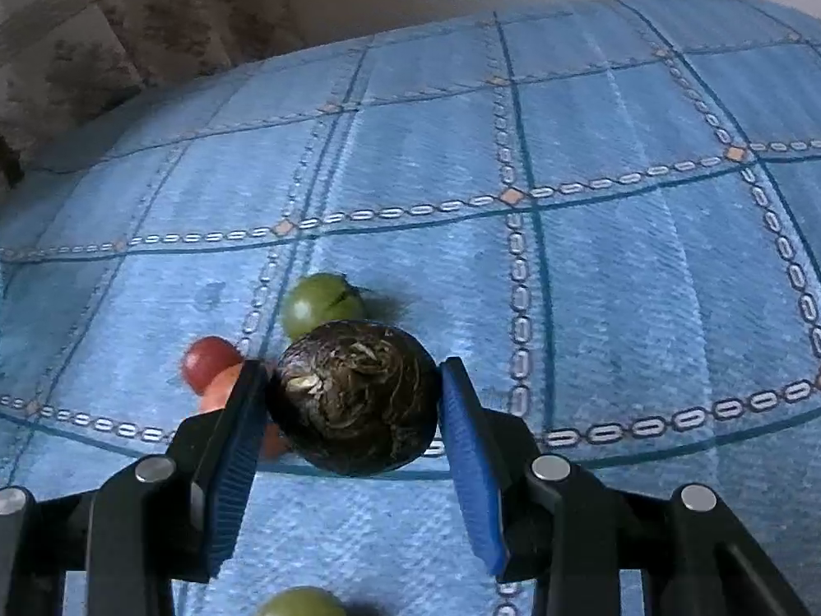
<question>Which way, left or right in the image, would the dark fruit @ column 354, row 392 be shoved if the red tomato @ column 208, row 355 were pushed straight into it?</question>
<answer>Right</answer>
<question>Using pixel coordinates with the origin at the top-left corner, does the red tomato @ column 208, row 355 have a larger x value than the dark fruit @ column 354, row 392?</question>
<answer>No</answer>
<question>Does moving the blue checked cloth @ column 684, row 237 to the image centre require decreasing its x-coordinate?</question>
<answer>Yes</answer>
